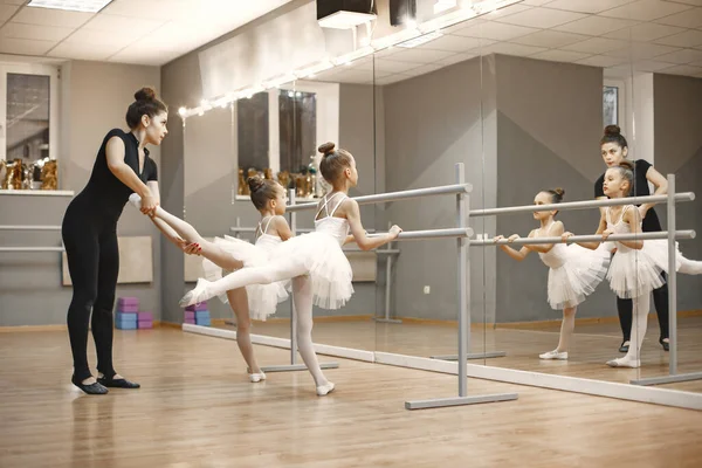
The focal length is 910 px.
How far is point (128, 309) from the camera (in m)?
8.250
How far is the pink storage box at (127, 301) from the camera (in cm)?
825.0
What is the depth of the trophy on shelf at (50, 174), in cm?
837.5
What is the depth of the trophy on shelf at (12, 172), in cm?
821.1
